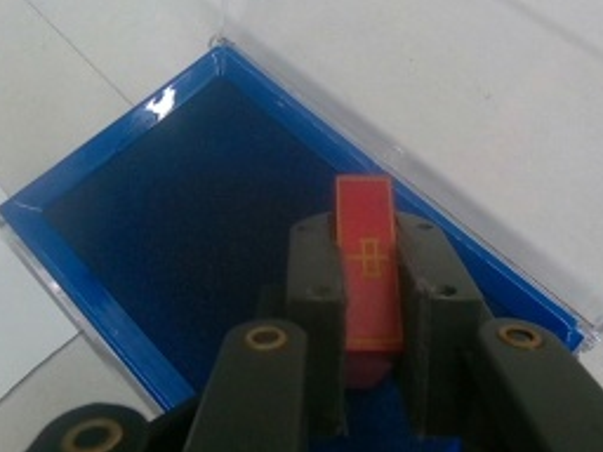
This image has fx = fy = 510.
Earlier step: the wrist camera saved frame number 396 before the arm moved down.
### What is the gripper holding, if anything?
It is holding a small red block with gold markings on it.

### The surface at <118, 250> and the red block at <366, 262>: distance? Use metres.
approx. 0.073 m

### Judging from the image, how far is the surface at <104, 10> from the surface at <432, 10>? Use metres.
approx. 0.122 m

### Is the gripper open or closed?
The gripper is closed on an object.

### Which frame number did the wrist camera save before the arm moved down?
It saved frame number 396.

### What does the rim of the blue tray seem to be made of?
It seems to be made of shiny plastic.

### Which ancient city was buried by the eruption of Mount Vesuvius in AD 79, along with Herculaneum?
Pompeii

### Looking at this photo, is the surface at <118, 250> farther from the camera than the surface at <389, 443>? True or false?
true

